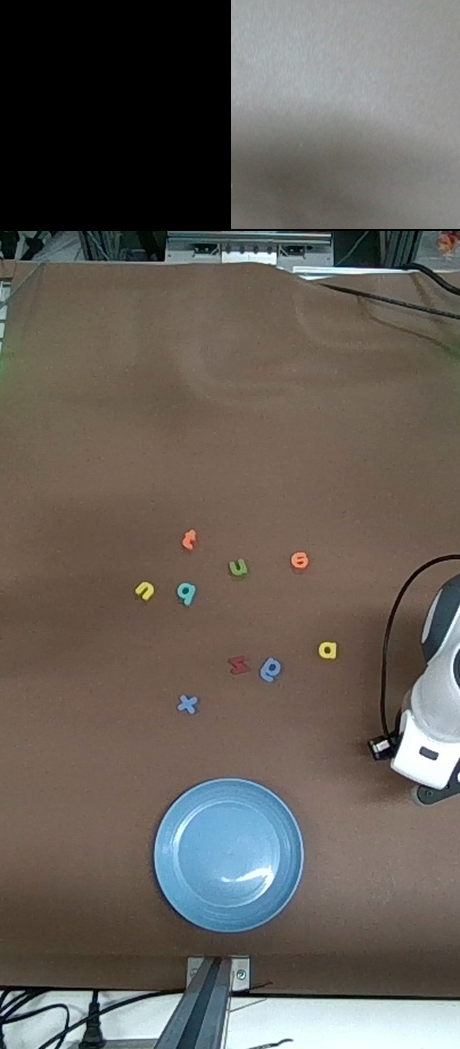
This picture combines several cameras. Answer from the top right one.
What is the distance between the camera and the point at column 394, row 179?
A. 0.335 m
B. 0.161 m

B. 0.161 m

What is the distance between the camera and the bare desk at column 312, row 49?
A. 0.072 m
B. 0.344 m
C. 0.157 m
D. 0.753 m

C. 0.157 m

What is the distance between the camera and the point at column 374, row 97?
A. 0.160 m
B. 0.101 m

A. 0.160 m

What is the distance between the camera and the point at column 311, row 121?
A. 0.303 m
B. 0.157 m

B. 0.157 m

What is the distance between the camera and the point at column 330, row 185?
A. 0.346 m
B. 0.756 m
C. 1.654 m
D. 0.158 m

D. 0.158 m

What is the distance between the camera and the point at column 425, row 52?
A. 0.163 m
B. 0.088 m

A. 0.163 m

